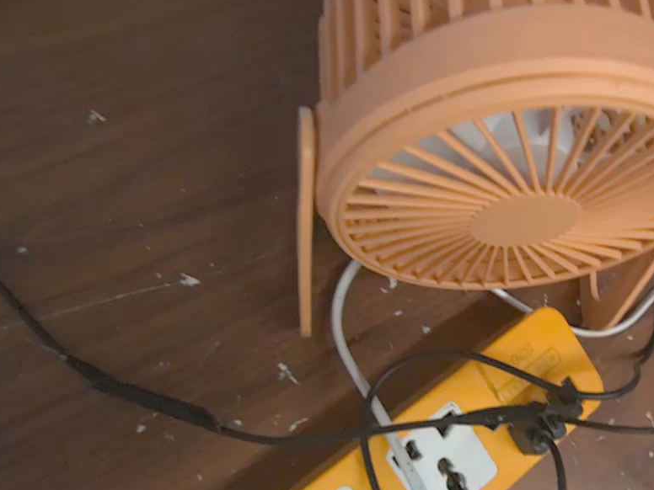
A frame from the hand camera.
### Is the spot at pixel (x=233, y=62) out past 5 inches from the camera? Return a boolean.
True

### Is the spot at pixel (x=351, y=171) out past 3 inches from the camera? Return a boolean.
True

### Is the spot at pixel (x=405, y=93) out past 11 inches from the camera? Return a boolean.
False

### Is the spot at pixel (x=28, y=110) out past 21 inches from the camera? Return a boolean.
False

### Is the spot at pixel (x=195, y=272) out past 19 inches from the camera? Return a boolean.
False

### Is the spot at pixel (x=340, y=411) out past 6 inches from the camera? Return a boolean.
True

